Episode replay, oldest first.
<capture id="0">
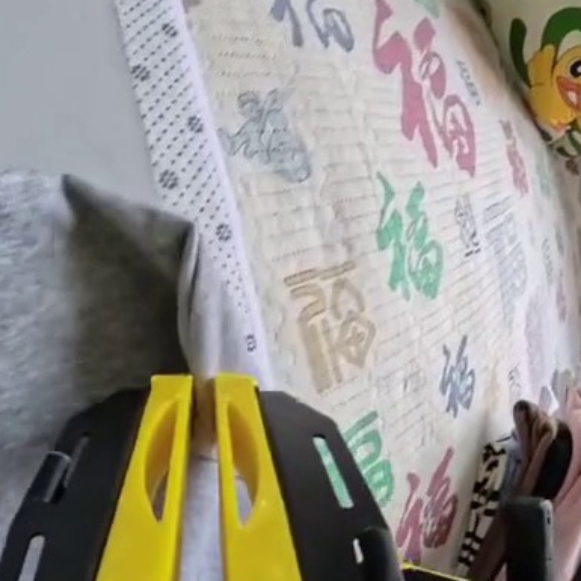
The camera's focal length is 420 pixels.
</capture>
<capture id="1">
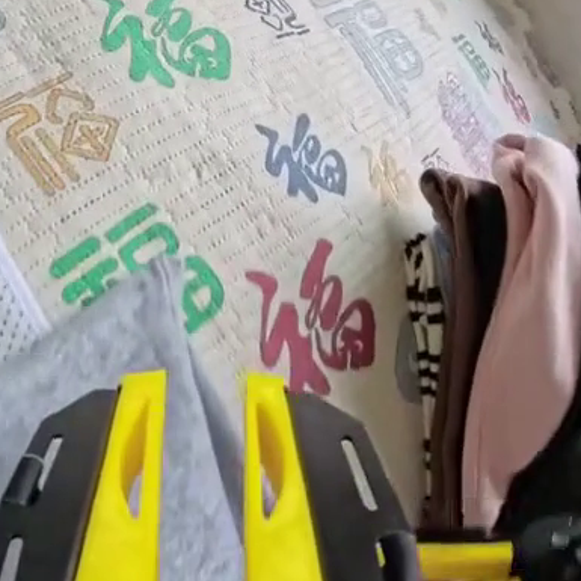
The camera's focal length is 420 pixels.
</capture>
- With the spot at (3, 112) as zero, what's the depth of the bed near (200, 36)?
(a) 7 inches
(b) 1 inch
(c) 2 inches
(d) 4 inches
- (d) 4 inches
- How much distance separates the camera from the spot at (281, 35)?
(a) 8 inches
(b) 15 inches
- (b) 15 inches
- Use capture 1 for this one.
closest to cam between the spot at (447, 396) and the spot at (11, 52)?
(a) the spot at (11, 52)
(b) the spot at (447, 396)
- (a) the spot at (11, 52)
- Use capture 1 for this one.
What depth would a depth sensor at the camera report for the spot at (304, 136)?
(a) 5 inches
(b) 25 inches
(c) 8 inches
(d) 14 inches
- (d) 14 inches
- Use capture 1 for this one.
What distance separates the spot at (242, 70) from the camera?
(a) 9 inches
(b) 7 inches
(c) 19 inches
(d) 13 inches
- (d) 13 inches
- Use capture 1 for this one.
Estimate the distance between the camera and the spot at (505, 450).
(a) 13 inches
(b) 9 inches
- (a) 13 inches
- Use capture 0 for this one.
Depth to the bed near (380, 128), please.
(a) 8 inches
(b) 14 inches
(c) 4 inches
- (b) 14 inches
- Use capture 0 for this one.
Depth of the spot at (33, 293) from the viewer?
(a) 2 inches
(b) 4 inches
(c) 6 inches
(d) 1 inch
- (c) 6 inches
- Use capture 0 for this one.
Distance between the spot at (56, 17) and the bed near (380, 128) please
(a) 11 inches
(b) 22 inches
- (a) 11 inches
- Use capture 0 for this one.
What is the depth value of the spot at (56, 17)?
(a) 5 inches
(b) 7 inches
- (b) 7 inches
